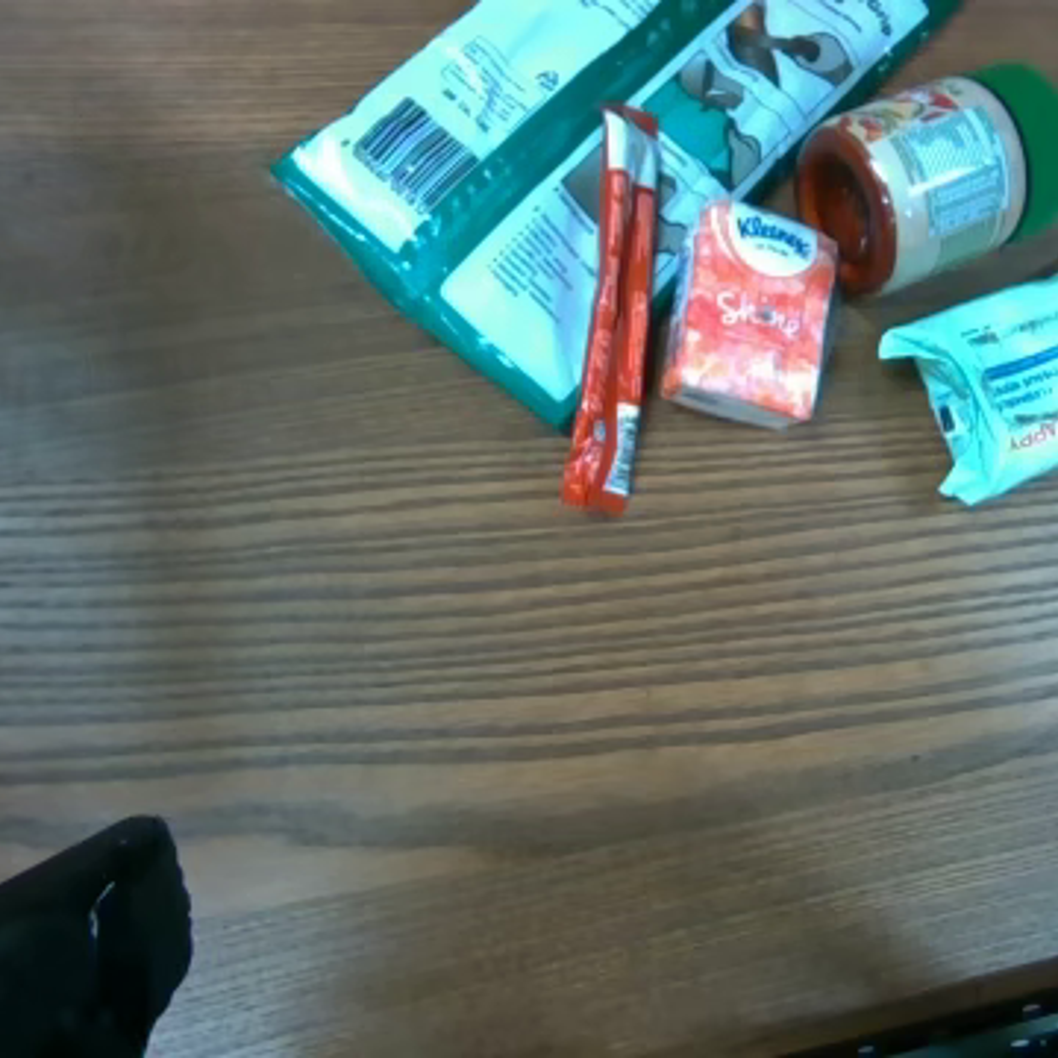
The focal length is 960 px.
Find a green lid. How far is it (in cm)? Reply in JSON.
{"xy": [1015, 83], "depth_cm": 34.2}
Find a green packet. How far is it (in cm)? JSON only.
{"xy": [448, 177], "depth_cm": 34.5}
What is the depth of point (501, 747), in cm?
33.6
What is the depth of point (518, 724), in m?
0.339
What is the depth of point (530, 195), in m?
0.350
